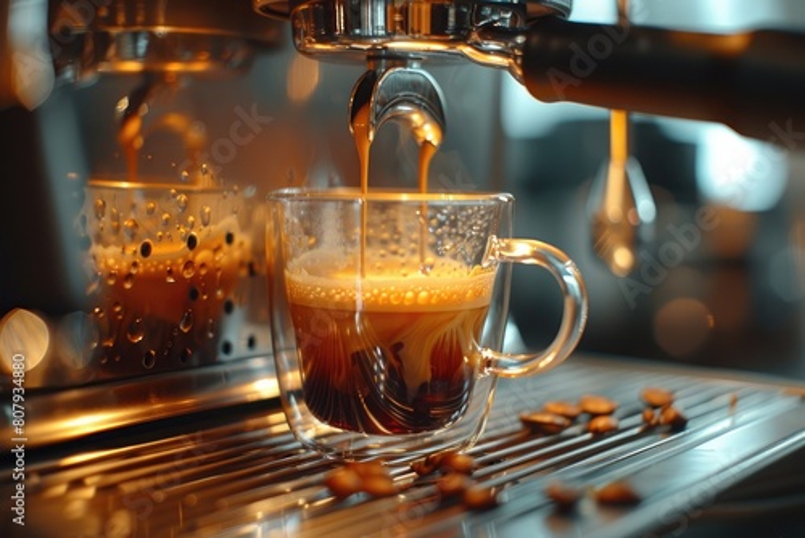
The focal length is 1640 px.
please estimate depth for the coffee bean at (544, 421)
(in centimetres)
46.0 cm
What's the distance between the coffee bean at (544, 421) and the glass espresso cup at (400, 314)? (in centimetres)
6.2 cm
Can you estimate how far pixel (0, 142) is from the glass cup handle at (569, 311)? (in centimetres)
15.5 cm
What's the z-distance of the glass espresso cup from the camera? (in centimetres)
42.4 cm
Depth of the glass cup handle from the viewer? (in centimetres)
44.2 cm
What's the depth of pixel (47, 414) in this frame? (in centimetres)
42.8 cm
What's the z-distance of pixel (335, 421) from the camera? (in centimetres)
43.5 cm
